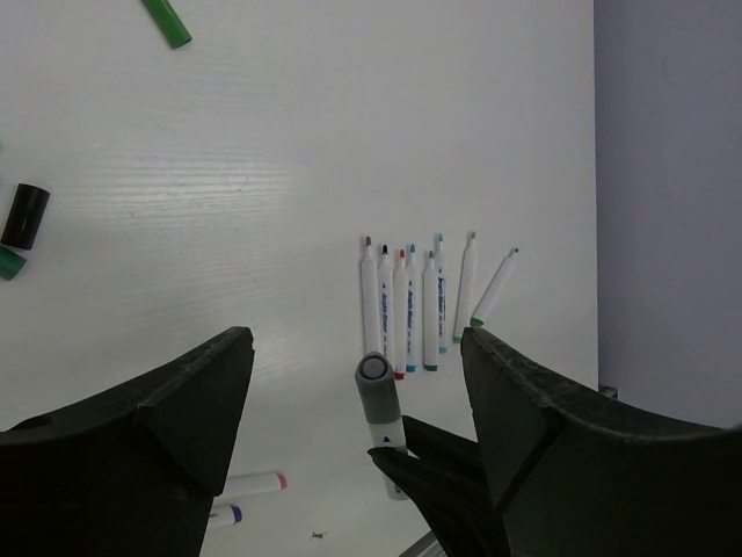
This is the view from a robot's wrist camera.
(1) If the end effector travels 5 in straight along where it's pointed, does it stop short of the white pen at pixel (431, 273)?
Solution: yes
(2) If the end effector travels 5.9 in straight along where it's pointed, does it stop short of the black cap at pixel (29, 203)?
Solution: no
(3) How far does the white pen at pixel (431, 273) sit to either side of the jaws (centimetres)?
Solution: 5.9 cm right
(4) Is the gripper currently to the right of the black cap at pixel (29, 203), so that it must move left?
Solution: yes
